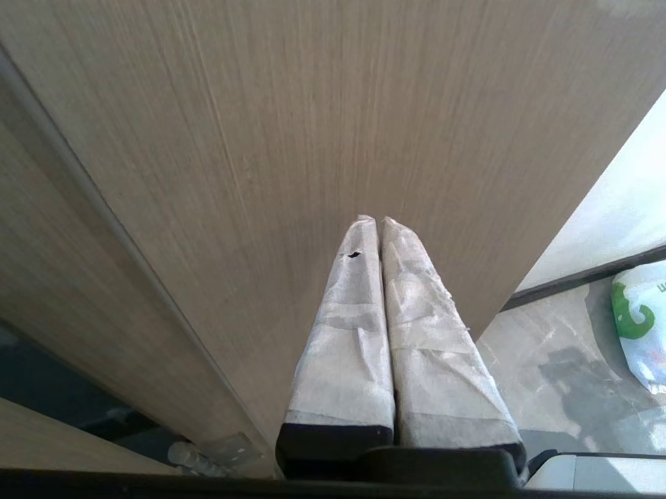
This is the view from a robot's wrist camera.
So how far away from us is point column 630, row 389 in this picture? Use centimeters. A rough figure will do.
77cm.
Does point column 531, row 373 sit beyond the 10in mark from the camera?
Yes.
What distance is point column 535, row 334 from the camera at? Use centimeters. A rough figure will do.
83cm.
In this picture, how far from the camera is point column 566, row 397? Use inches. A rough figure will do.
30in.
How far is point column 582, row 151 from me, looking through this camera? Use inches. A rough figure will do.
7in.
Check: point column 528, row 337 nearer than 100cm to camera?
Yes.
